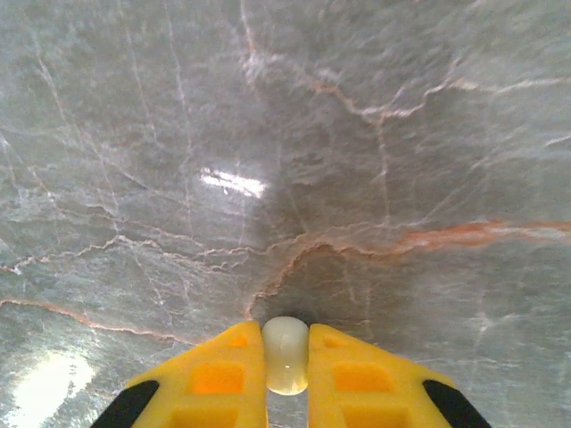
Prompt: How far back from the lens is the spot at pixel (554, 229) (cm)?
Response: Approximately 7 cm.

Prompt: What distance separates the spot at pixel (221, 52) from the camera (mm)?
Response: Somewhere near 69 mm.

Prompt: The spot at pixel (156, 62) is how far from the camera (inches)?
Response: Around 3 in.

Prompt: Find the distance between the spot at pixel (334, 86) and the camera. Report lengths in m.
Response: Close to 0.07 m.

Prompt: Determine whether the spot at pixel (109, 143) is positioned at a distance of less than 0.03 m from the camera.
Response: No

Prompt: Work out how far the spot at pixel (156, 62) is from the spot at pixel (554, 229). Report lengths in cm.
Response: About 9 cm apart.

